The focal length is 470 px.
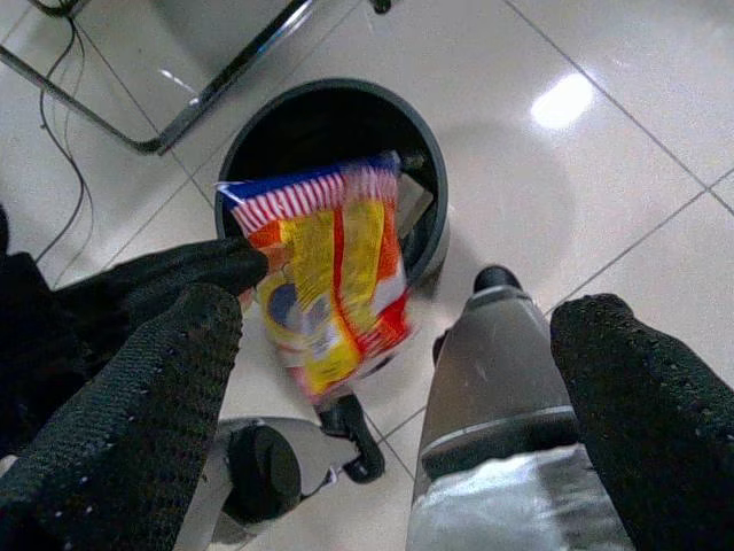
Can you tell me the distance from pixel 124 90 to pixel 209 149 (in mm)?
235

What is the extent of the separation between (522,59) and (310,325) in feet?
1.966

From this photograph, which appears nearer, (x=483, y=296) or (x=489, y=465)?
(x=489, y=465)

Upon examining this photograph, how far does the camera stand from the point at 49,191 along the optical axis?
0.930 metres

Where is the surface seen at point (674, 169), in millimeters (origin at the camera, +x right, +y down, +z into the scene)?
(414, -140, 624)

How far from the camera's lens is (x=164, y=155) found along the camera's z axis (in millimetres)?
852

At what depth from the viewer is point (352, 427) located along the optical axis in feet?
2.226

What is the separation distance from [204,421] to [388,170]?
247 mm

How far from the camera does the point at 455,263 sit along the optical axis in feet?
2.251

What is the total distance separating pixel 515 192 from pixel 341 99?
30.4 cm

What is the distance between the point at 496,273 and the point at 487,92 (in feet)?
0.898

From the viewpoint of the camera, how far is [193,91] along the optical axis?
840 mm

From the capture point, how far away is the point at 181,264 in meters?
0.187

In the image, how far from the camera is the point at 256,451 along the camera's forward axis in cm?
39.2

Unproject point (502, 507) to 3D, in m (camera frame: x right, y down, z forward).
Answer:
(0.036, 0.064, 0.126)

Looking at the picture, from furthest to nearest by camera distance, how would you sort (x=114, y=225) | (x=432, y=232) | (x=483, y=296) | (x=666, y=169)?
(x=114, y=225) → (x=666, y=169) → (x=432, y=232) → (x=483, y=296)

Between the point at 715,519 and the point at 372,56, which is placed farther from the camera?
the point at 372,56

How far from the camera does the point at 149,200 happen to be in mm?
860

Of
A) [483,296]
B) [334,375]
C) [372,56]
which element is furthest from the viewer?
[372,56]

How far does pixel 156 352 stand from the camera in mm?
71

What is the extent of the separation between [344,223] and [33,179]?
970mm

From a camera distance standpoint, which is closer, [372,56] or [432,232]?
[432,232]

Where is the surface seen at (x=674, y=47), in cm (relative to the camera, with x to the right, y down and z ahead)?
(41.7, -30.7, 63.0)
